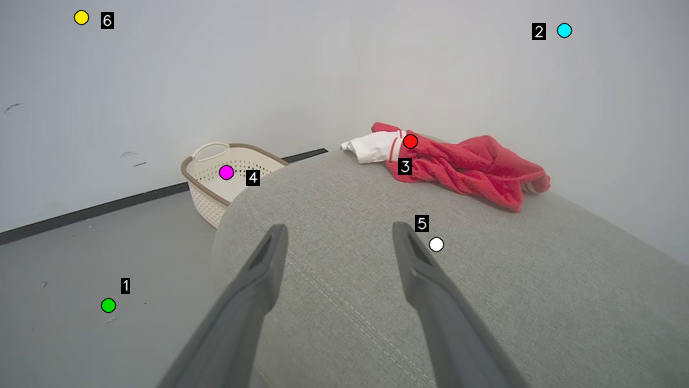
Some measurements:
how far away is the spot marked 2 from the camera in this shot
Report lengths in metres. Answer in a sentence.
Measured from the camera, the spot marked 2 is 0.562 meters away.
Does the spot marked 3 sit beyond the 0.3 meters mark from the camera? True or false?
true
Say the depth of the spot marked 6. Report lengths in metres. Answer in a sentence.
Along the camera's viewing axis, the spot marked 6 is 0.478 meters out.
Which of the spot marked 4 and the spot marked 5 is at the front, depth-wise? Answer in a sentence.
Between the spot marked 5 and the spot marked 4, the nearer to the camera turns out to be the spot marked 5.
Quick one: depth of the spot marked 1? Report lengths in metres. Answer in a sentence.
In this image, the depth of the spot marked 1 is roughly 0.521 meters.
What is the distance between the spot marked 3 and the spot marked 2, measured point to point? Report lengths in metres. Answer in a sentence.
The spot marked 3 and the spot marked 2 are 0.520 meters apart.
